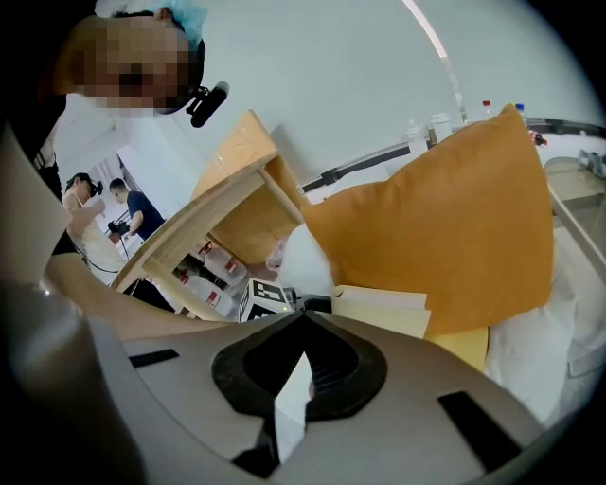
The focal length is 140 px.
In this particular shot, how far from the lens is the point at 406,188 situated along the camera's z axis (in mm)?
166

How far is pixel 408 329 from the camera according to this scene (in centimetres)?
18.1

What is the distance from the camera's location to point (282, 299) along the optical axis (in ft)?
0.672

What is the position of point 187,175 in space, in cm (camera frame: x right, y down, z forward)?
(-107.4, -59.9, 101.5)

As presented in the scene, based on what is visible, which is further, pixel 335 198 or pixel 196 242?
pixel 196 242

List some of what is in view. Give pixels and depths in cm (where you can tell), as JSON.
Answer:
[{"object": "book", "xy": [383, 308], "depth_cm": 19.1}, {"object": "orange pillow", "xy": [445, 219]}]

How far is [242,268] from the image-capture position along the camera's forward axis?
1.451m

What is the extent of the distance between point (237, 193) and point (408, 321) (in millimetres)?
620

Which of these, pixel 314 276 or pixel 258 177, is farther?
pixel 258 177

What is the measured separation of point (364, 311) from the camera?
0.205 metres

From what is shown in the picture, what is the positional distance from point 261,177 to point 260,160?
0.441 ft

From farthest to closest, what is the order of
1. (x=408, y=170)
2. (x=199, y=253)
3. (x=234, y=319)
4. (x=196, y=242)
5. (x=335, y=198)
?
(x=199, y=253) → (x=234, y=319) → (x=196, y=242) → (x=335, y=198) → (x=408, y=170)

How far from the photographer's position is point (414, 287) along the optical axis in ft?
0.626

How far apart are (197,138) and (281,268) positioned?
1333 millimetres

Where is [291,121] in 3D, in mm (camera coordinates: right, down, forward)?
(-77, -658, 649)

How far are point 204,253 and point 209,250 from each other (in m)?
0.054

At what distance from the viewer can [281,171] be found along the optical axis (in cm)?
67.0

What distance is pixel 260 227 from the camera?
40.73 inches
